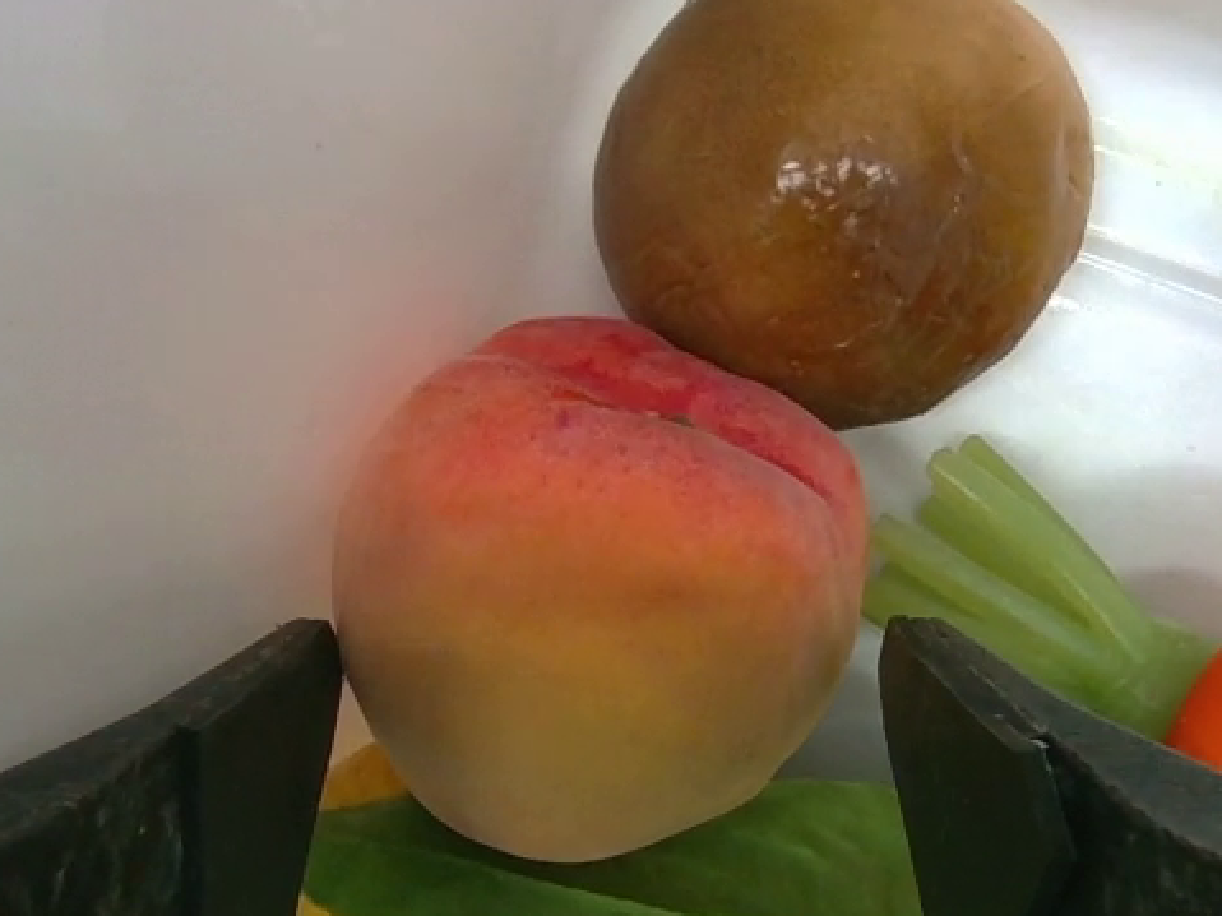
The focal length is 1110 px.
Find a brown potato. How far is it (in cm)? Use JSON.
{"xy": [848, 136], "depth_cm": 15.4}
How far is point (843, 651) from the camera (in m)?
0.148
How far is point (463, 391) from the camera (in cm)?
13.9
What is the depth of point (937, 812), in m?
0.124
